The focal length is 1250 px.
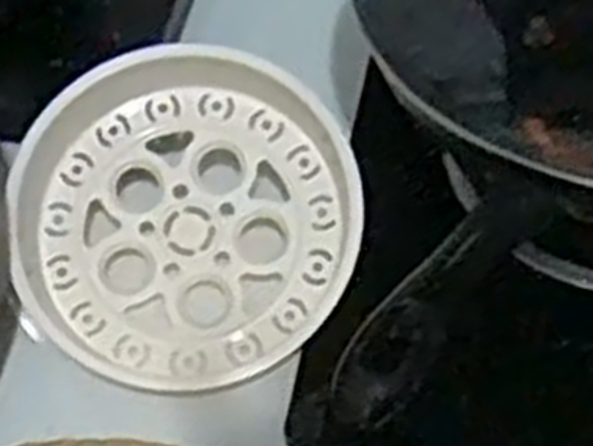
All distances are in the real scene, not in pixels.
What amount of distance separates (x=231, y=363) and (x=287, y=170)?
12.9 cm

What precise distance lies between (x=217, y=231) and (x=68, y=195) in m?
0.10

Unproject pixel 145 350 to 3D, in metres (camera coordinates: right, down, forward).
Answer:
(-0.092, 0.078, 0.752)

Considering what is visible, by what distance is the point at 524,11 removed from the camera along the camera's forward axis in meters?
0.83

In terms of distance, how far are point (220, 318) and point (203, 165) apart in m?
0.11

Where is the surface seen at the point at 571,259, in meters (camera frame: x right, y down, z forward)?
(0.167, 0.022, 0.778)

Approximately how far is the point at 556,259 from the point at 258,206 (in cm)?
18.5

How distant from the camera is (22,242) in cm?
76.7

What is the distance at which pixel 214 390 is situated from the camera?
2.427 ft

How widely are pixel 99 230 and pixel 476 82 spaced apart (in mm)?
257

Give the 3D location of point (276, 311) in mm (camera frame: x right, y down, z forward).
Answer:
(-12, 54, 760)

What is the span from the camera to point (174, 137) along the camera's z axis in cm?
80.3

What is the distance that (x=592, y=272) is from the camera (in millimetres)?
776

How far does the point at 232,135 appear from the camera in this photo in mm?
800

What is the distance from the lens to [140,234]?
783 mm

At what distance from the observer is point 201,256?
0.78 metres

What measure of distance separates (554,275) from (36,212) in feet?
1.06

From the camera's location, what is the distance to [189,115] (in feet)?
2.64
